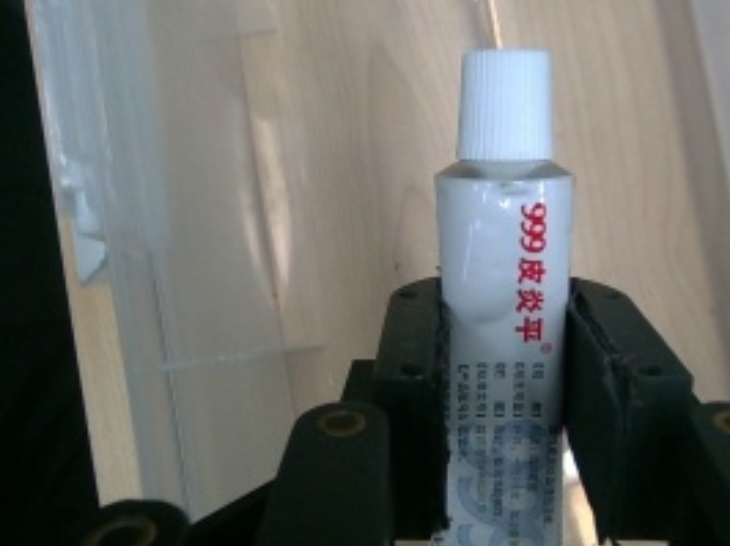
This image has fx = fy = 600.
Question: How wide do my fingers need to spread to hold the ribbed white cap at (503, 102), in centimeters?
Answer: Somewhere near 1.4 cm.

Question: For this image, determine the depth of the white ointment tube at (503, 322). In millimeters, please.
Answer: The depth is 91 mm.

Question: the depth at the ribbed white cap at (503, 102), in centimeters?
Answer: Depth: 8.9 cm.

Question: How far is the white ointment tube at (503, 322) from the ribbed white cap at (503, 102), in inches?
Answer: roughly 1.3 in

